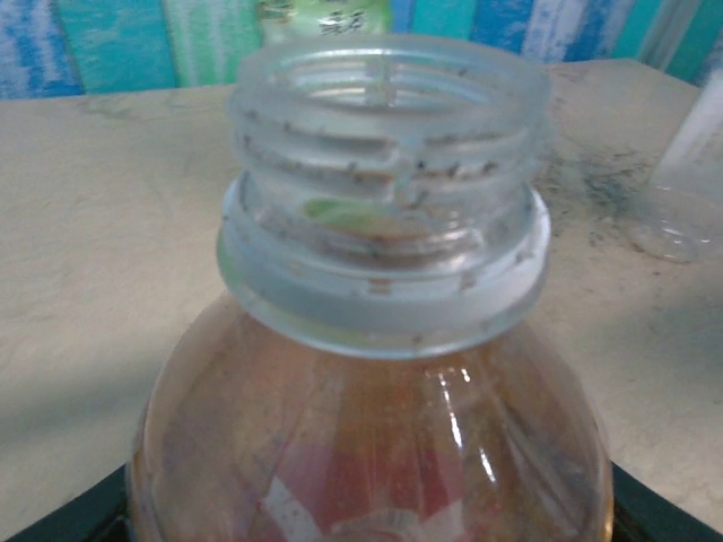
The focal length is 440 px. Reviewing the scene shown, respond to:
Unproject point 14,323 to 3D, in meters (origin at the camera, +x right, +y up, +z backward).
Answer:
(-0.186, -0.028, -0.232)

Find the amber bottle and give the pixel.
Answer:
(379,339)

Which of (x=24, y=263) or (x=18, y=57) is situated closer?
(x=24, y=263)

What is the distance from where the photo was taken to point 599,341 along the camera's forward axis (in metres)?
0.261

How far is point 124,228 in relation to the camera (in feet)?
0.971

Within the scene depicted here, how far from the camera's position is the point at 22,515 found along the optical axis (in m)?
0.169

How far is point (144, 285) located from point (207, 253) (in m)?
0.043

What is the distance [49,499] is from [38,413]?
0.042m

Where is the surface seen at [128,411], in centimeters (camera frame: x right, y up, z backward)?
(-10.9, -6.5, -20.3)

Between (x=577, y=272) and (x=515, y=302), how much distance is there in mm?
61

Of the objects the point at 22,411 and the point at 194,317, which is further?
the point at 194,317

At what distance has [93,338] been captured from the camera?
230 millimetres

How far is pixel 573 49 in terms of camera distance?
26.63 inches

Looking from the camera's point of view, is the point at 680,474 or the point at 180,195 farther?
the point at 180,195

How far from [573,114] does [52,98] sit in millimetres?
559

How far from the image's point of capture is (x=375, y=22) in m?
0.195

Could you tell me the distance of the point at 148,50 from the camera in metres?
0.454

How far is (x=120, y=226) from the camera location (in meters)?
0.298
